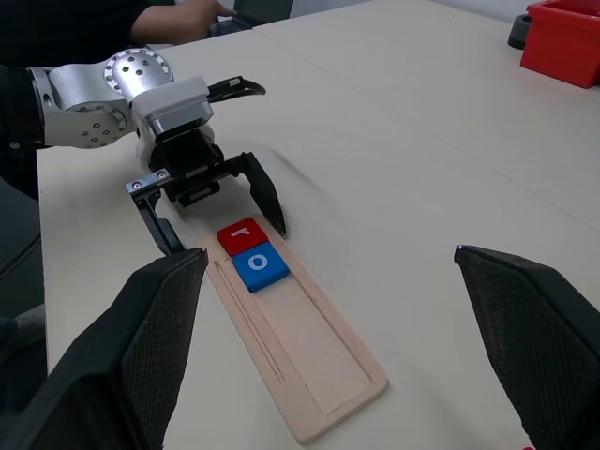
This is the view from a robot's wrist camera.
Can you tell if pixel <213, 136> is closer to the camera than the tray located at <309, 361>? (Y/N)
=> N
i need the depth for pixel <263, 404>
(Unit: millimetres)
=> 206 millimetres
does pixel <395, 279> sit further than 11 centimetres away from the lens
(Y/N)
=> Y
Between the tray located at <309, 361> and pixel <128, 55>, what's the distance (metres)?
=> 0.272 metres
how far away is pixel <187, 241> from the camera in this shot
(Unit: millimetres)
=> 298 millimetres
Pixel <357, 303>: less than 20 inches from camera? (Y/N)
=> Y
